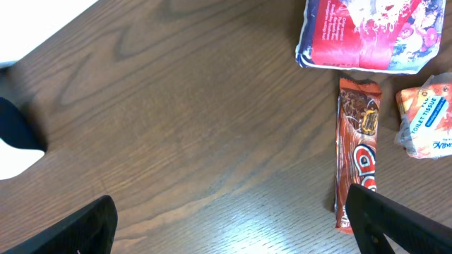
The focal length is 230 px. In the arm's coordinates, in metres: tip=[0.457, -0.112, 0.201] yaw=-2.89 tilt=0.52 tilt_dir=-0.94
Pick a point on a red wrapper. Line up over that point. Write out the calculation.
Red wrapper: pixel (360, 96)
Where the gripper would land: (257, 160)
Gap right in the image ≈ 0.121 m
Gap up in the image ≈ 0.078 m
Image right, in the arm's axes = (cos(yaw), sin(yaw)) = (cos(-2.89), sin(-2.89)) = (-0.969, -0.249)
Image up, in the arm's axes = (-sin(yaw), cos(yaw)) = (0.249, -0.969)
Move = gap right × image right + gap up × image up = 0.121 × (-0.969, -0.249) + 0.078 × (0.249, -0.969) = (-0.098, -0.106) m
Goal = tip + move = (0.457, -0.112) + (-0.098, -0.106) = (0.359, -0.218) m
Distance to move = √((-0.098)² + (-0.106)²) = 0.144 m
Lined up already (within 0.02 m)? 0.144 ≥ 0.02, so no
